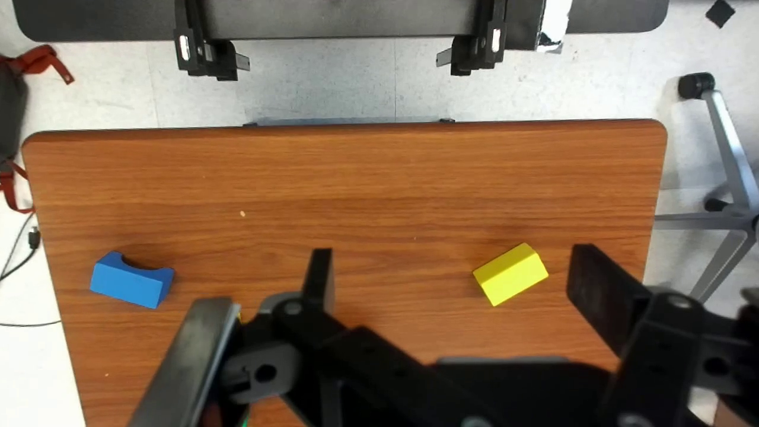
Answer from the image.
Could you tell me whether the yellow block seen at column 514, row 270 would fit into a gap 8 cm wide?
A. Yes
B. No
A.

